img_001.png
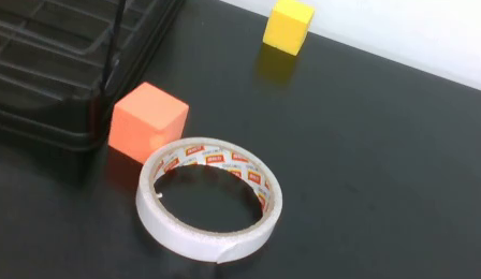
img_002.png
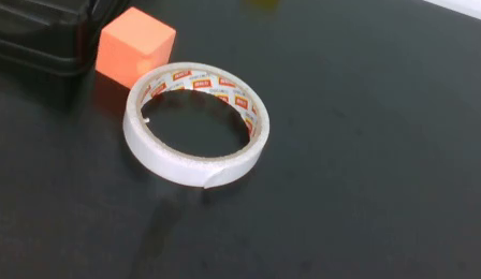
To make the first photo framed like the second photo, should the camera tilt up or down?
down
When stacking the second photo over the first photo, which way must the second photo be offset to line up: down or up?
down
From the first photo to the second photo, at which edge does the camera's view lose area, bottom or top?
top
